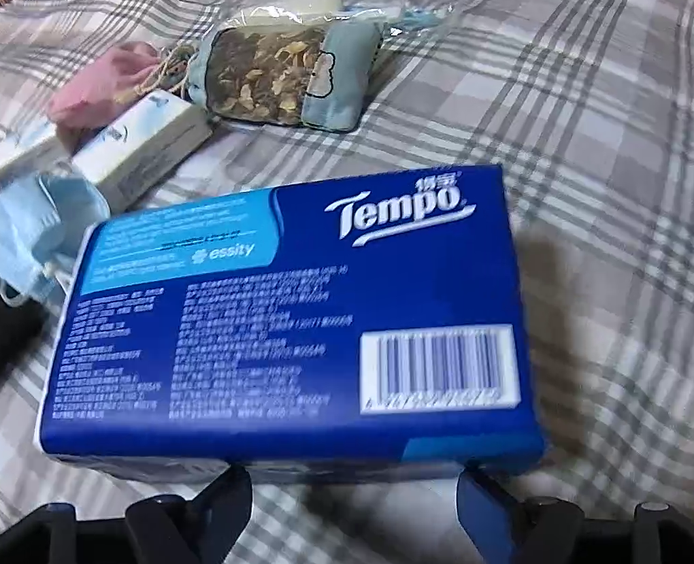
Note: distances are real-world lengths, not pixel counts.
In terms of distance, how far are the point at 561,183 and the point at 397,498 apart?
15.7 cm

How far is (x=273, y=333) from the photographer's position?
0.137 metres

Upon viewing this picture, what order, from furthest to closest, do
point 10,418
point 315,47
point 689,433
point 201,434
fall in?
point 315,47
point 10,418
point 689,433
point 201,434

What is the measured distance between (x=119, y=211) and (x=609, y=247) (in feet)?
0.801

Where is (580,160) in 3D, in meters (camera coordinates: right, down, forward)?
(0.112, -0.062, 0.225)

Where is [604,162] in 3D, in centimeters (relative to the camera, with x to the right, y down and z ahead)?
(12.5, -6.2, 22.4)

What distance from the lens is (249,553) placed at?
0.542 feet

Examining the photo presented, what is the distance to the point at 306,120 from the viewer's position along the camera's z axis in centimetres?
26.0

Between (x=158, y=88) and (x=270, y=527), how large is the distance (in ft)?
0.835

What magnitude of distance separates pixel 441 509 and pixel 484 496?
2.53 inches

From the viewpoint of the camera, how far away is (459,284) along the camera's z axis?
0.440 ft

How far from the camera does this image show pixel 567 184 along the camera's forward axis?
219mm

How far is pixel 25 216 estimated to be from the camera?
210 mm

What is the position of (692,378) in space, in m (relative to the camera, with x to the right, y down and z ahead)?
(0.137, 0.034, 0.165)

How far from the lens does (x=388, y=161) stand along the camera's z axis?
24.3 cm

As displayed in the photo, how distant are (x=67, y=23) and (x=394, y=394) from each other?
521mm

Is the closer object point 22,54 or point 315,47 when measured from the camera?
point 315,47

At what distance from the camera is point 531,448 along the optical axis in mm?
115

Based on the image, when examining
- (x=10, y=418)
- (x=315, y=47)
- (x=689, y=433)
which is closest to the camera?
(x=689, y=433)

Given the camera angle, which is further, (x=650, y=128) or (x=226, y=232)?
(x=650, y=128)

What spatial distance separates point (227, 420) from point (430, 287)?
65 mm

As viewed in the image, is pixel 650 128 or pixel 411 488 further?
pixel 650 128

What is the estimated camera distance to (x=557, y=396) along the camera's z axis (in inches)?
6.66
